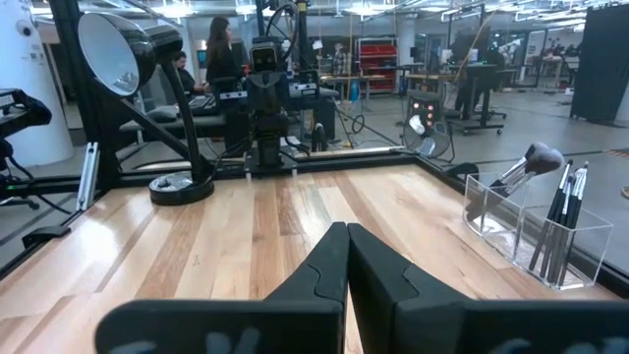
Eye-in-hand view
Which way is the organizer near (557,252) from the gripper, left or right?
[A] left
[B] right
[B] right
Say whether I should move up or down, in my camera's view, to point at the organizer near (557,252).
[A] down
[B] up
[A] down
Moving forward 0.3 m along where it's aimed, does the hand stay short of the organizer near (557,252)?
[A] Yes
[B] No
[B] No
